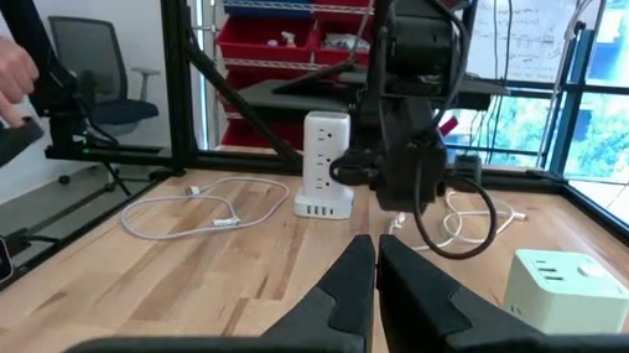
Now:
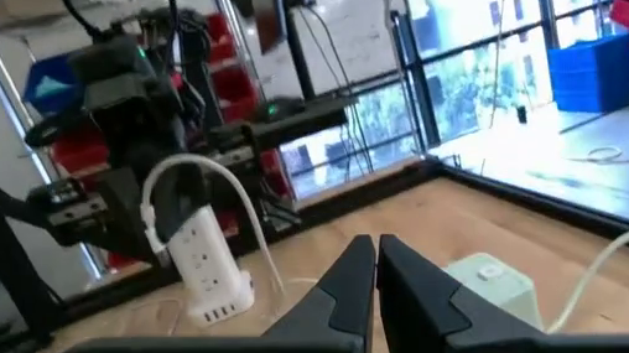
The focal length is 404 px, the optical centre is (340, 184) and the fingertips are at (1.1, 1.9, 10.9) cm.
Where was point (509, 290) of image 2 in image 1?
[607, 291]
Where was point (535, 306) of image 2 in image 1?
[624, 315]
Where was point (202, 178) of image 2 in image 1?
[356, 92]
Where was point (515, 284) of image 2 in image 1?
[615, 290]
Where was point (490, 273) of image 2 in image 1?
[591, 272]
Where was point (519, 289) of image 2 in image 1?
[617, 294]
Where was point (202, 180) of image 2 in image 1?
[356, 93]
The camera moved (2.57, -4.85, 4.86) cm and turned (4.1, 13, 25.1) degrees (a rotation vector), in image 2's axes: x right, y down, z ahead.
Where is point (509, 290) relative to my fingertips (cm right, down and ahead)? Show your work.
In image 1: (607, 291)
Lens distortion: small
Without the rotation = (607, 291) rotated by (-4.1, -13, -25.1) degrees = (518, 214)
Disparity in y = 214 − 290 = -76 px
Pixels from centre = 214 − 184 = 30 px
Depth = (focal length × move down − pixels from centre × move ahead) / disparity = (404 × (-4.85) − 30 × 4.86) / (-76) = (-1959.4 − 145.8) / (-76) = -2105.2 / (-76) = 27.7 cm
Right of the camera = (x − centre x) × depth / focal length = (509 − 340) × 27.7 / 404 = 11.6 cm
Down from the camera = (y − centre y) × depth / focal length = (290 − 184) × 27.7 / 404 = 7.3 cm
From the fingertips = (right, down, depth) − fingertips = (11.6, 7.3, 27.7) − (1.1, 1.9, 10.9) = (10.5, 5.4, 16.8) cm
If I closed now, would that point be between the fingertips? no
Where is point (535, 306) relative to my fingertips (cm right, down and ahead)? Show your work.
In image 1: (624, 315)
Lens distortion: small
Without the rotation = (624, 315) rotated by (-4.1, -13, -25.1) degrees = (539, 227)
Disparity in y = 227 − 306 = -79 px
Pixels from centre = 227 − 184 = 43 px
Depth = (focal length × move down − pixels from centre × move ahead) / disparity = (404 × (-4.85) − 43 × 4.86) / (-79) = (-1959.4 − 208.98) / (-79) = -2168.38 / (-79) = 27.4 cm
Right of the camera ≈ 13.4 cm
Down from the camera ≈ 8.4 cm
From the fingertips = (right, down, depth) − fingertips = (13.4, 8.4, 27.4) − (1.1, 1.9, 10.9) = (12.3, 6.5, 16.5) cm
If I closed now, would that point be between the fingertips? no
